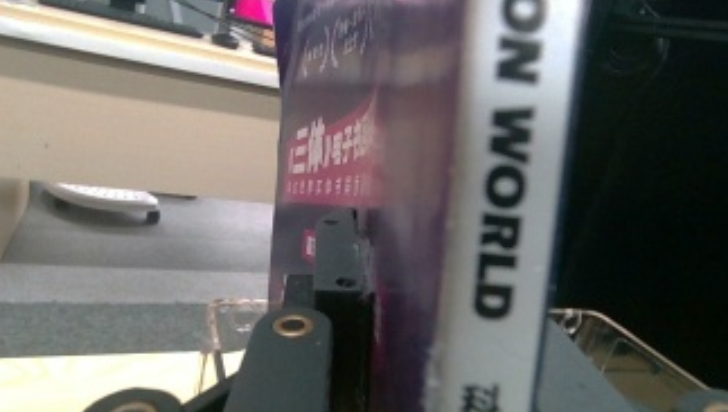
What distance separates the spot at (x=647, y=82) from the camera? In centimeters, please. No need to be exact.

Depth: 130 cm.

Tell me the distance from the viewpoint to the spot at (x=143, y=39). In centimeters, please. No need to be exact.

Estimated at 119 cm.

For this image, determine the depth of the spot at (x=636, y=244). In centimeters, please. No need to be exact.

The spot at (x=636, y=244) sits about 133 cm away.

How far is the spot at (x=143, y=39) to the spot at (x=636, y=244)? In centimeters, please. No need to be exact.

~137 cm

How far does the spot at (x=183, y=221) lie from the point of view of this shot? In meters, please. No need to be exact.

About 1.93 m.

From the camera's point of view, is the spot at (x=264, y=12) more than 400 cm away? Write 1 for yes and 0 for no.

0

